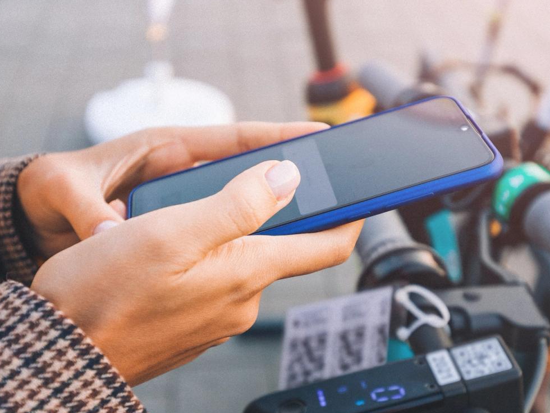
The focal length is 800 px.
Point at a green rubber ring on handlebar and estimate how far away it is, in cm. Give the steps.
Location: (518, 186)
Edges: (493, 207), (542, 166)
Size in the image = sqrt((542 - 493)^2 + (207 - 166)^2) = 64 px
Physical size ≈ 3.2 cm
Depth = focal length * physical size / size in the image = 800 * 3.2 / 64 = 40.0 cm
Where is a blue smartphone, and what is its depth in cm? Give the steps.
Location: (352, 167)
Edges: (128, 205), (492, 145)
Size in the image = sqrt((492 - 128)^2 + (205 - 145)^2) = 369 px
Physical size ≈ 16.9 cm
Depth = focal length * physical size / size in the image = 800 * 16.9 / 369 = 36.6 cm
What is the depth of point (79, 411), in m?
0.27
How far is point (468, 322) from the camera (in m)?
0.36
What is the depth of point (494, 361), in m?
0.32
